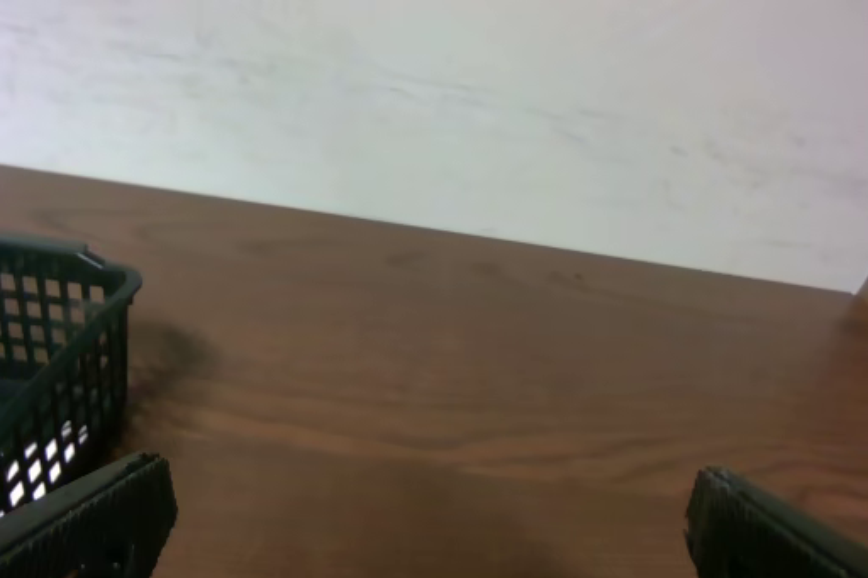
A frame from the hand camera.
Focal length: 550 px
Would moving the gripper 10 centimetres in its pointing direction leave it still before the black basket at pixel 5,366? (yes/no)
yes
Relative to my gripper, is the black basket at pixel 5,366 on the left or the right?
left
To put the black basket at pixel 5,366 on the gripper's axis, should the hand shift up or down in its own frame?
down
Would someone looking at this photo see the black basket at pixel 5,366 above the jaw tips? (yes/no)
yes
